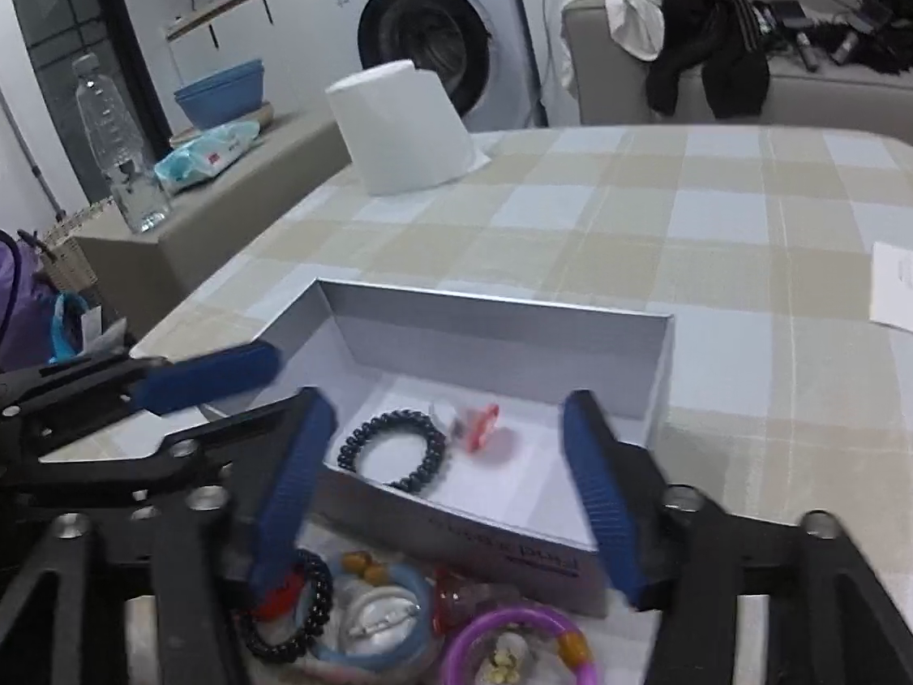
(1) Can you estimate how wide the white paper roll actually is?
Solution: Maybe 11.6 cm.
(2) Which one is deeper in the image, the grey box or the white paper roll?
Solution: It would be the white paper roll.
